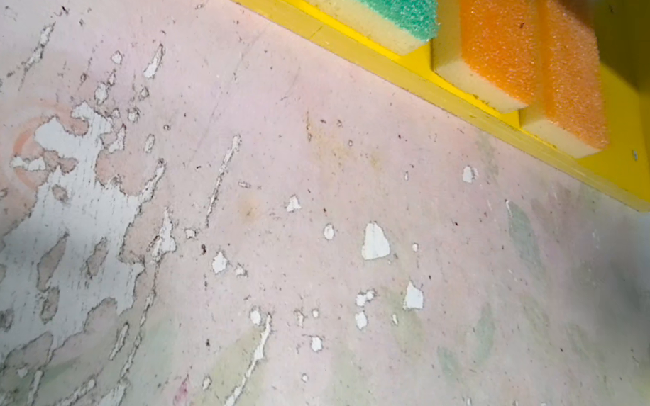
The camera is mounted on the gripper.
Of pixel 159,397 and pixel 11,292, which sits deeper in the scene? pixel 159,397
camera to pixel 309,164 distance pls approx. 231 mm
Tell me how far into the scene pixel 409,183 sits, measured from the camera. approx. 285 mm
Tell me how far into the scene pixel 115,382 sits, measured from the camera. approx. 142 mm
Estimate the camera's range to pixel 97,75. approx. 159 mm
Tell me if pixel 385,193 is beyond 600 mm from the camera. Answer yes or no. no
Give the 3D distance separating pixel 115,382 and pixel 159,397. approx. 17 mm
